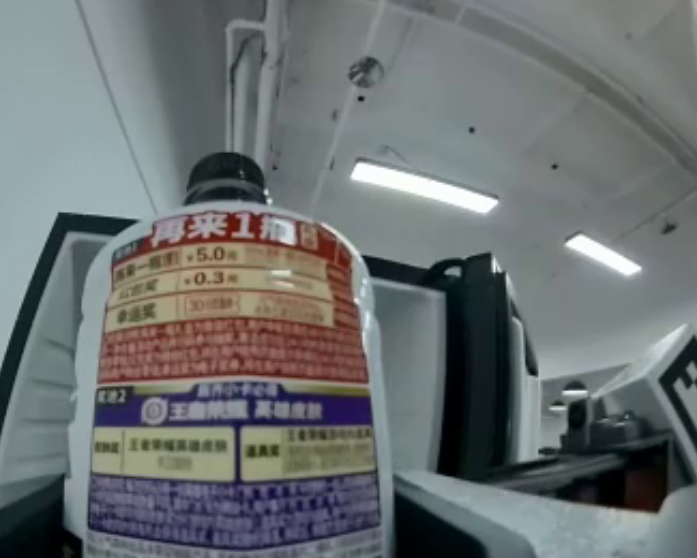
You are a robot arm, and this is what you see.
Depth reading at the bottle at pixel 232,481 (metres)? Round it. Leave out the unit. 0.05
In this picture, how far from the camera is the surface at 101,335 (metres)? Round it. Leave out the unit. 0.06
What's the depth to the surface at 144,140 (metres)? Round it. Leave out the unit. 1.33
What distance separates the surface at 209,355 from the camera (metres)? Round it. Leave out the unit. 0.06
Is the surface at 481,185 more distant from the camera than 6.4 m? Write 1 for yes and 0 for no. 0
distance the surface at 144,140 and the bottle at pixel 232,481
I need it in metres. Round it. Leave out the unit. 1.76
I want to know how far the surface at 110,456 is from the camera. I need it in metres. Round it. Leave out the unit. 0.05
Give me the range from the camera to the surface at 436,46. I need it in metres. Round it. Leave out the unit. 2.08
